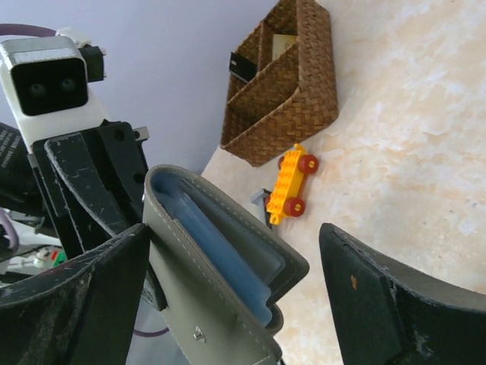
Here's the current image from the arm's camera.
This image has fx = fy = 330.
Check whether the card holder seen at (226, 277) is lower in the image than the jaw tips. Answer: Yes.
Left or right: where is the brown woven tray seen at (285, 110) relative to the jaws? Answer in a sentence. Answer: The side of the gripper that the brown woven tray seen at (285, 110) is on is the right.
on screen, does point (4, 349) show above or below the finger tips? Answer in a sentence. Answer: In the shot, point (4, 349) is below the finger tips.
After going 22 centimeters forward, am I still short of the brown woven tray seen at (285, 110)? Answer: yes
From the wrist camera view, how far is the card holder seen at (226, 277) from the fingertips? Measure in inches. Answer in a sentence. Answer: Distance from the claw tips to the card holder seen at (226, 277) is estimated at 1.3 inches.
